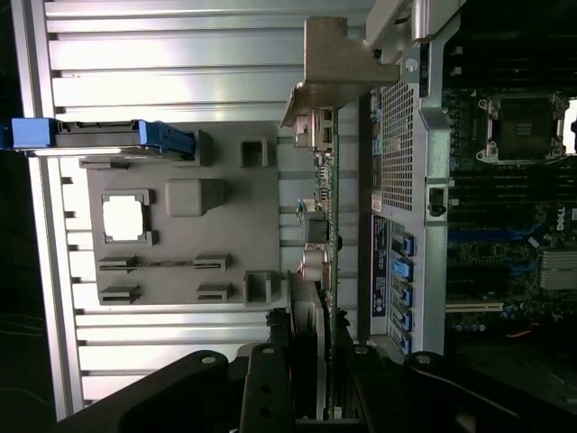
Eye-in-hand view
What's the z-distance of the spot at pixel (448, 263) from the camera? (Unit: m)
0.403 m.
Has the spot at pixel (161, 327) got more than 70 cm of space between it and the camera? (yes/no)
No.
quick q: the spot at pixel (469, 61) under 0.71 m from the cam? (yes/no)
Yes.
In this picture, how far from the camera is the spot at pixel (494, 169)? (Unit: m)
0.389 m.
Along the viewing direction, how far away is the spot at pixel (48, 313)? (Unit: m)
0.431 m.
